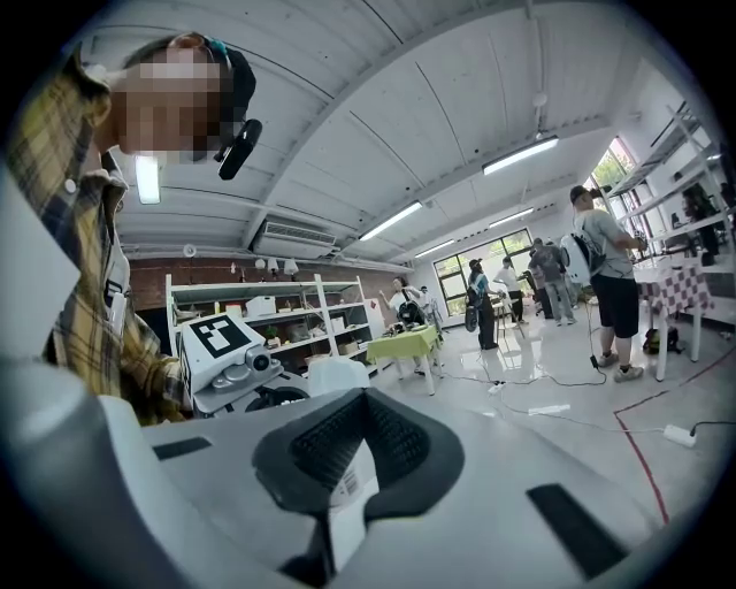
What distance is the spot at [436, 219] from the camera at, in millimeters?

3469mm.

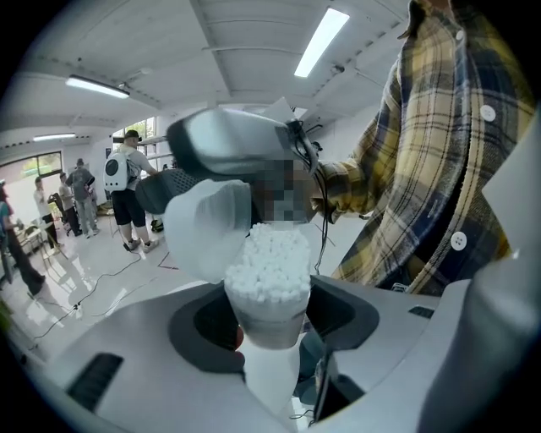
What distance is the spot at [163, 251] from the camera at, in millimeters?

1401mm.

